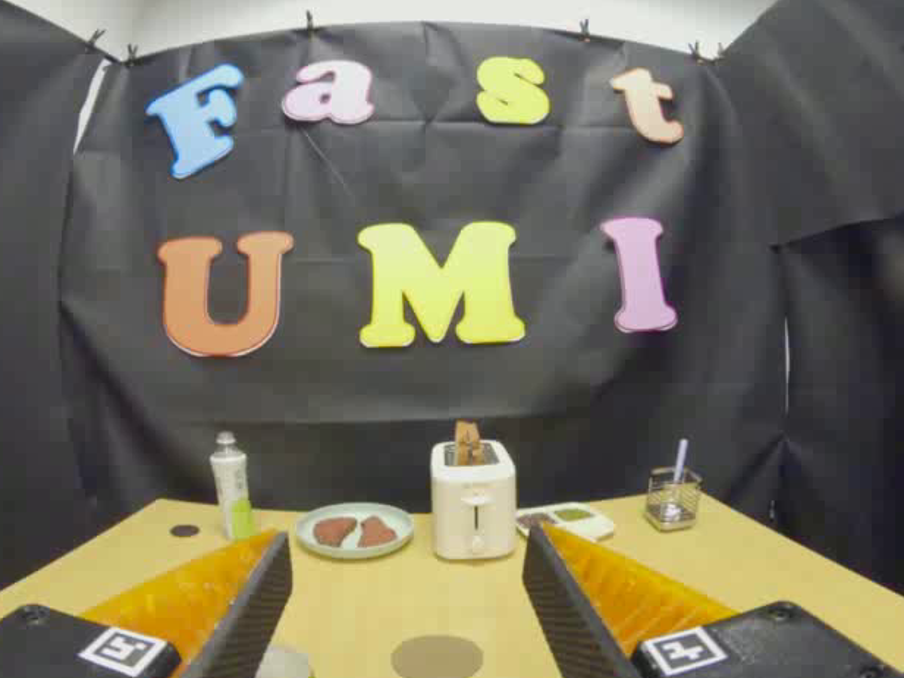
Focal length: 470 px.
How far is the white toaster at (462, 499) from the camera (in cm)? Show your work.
Actual span: about 12.2 cm
Endpoints: (431, 501), (515, 498)
Span in pixels = sqrt((515 - 431)^2 + (501 - 498)^2) = 84 px
Distance = focal length * actual span / span in pixels = 470 * 12.2 / 84 = 68.3 cm
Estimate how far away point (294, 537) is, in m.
0.732
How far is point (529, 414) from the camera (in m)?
0.966
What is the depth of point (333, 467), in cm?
93.5
